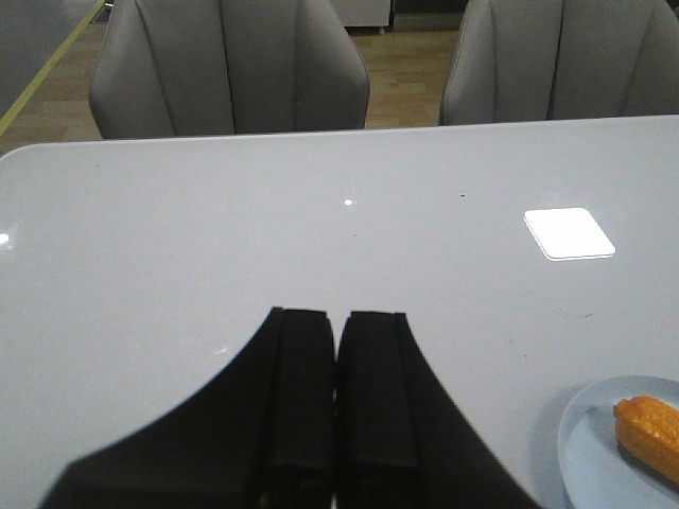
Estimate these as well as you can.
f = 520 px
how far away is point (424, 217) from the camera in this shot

25.5in

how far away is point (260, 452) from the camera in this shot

2.8in

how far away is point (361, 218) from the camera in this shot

25.4in

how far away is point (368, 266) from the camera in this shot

22.8in

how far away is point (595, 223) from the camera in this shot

25.4in

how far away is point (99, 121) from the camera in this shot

35.4in

